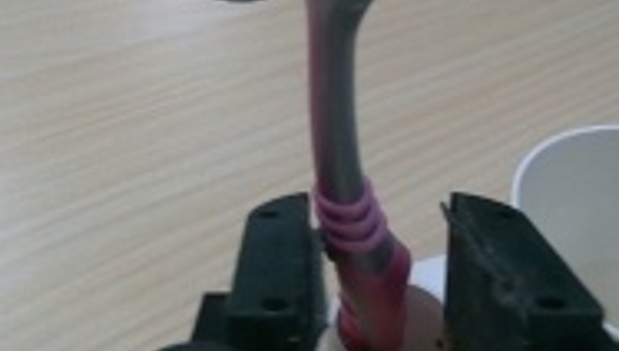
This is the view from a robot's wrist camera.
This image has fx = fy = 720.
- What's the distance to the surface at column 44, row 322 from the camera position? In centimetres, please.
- 23.6 cm
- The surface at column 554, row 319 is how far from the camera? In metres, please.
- 0.071 m
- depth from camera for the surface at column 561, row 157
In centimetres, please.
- 16.4 cm
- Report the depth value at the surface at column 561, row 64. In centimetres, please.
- 39.6 cm
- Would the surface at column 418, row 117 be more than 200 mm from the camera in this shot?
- Yes
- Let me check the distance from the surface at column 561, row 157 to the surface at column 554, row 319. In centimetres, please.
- 10.1 cm
